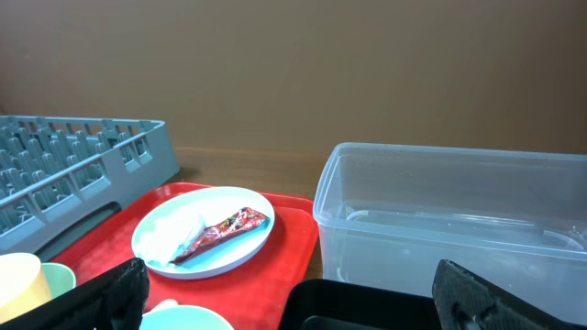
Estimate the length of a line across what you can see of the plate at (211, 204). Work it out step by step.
True span ≈ 18.0 cm
Edges: (133, 252), (274, 214)
Span in pixels = sqrt((274 - 133)^2 + (252 - 214)^2) = 146 px
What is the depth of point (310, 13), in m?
0.527
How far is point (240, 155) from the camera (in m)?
0.656
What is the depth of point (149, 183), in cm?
51.7
